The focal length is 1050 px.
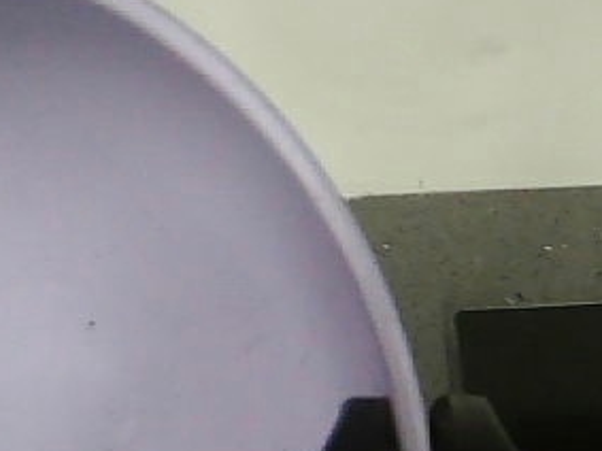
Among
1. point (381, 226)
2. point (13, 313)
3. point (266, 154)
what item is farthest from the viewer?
point (381, 226)

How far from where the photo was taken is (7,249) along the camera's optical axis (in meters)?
0.169

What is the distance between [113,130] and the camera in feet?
0.507

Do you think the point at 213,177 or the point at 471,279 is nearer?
the point at 213,177

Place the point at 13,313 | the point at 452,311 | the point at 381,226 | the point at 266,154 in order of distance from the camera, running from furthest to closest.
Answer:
the point at 381,226 > the point at 452,311 > the point at 13,313 > the point at 266,154

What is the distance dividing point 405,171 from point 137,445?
473 mm

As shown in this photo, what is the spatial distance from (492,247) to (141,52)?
0.470 m

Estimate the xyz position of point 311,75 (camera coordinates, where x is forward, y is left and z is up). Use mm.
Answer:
(583, -6, 83)

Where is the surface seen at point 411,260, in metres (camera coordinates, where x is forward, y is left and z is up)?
(0.594, -0.063, -0.020)

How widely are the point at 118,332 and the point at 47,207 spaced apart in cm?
2.2

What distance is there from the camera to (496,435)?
105 mm

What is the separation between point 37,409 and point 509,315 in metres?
0.408

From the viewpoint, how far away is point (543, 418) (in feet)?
1.640

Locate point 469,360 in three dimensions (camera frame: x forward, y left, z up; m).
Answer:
(0.532, -0.086, -0.069)

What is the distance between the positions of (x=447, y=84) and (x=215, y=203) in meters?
0.445

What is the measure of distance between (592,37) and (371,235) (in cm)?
16.9

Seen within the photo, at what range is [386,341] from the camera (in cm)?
11.8

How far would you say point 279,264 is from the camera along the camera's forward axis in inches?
5.99

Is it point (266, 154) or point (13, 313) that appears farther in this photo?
point (13, 313)

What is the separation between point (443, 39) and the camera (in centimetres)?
56.3

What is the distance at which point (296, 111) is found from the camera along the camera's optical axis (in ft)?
1.977

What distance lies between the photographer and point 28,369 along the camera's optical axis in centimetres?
17.1

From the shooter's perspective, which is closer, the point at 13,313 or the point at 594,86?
the point at 13,313
